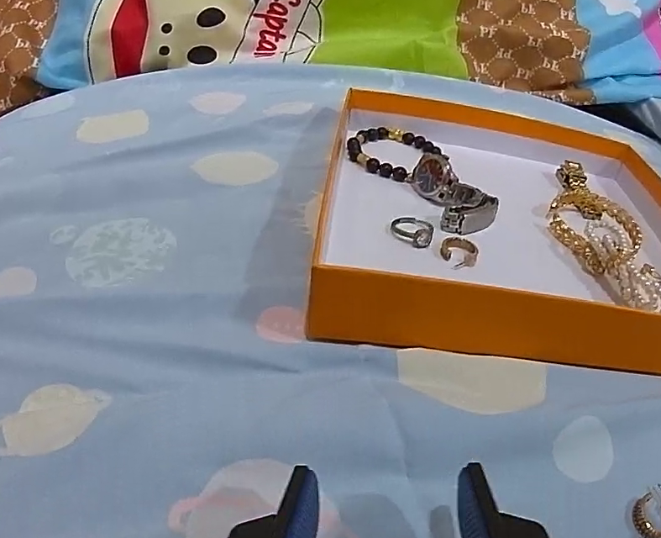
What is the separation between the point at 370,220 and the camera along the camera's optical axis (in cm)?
25.6

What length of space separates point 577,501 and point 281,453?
9.5 cm

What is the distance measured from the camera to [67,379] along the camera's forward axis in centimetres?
16.3

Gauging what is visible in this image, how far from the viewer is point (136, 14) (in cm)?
39.3

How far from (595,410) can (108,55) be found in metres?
0.453

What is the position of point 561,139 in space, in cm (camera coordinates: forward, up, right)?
(33.5, 9.7, 16.0)

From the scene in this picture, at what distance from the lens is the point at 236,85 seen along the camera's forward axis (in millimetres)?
396

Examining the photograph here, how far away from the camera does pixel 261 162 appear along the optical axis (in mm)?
293

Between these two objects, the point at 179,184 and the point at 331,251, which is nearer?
the point at 331,251

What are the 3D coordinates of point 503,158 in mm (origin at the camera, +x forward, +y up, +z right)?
(338, 79, 117)

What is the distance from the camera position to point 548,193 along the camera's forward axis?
305 millimetres

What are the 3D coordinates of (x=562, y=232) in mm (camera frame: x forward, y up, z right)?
(260, 23, 124)

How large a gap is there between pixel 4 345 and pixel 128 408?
0.066 m

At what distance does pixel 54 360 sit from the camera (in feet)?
0.555

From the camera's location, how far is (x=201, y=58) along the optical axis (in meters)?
0.434

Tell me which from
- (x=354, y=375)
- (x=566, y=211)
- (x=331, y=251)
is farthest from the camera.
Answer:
(x=566, y=211)

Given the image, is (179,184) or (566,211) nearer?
(179,184)

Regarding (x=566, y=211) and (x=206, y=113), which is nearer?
(x=566, y=211)

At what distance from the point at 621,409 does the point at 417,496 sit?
0.294 feet

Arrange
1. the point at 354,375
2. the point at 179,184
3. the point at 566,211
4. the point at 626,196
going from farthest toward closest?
the point at 626,196, the point at 566,211, the point at 179,184, the point at 354,375

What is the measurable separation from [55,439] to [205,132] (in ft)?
0.745

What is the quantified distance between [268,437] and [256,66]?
35.9 cm

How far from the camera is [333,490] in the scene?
13.9 centimetres
